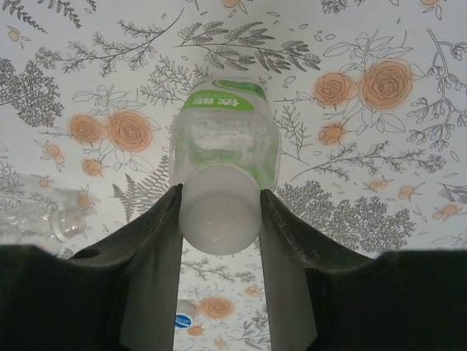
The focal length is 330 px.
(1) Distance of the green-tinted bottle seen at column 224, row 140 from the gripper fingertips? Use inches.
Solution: Looks like 1.1 inches.
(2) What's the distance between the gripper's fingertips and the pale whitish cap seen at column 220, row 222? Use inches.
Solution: I estimate 1.0 inches.
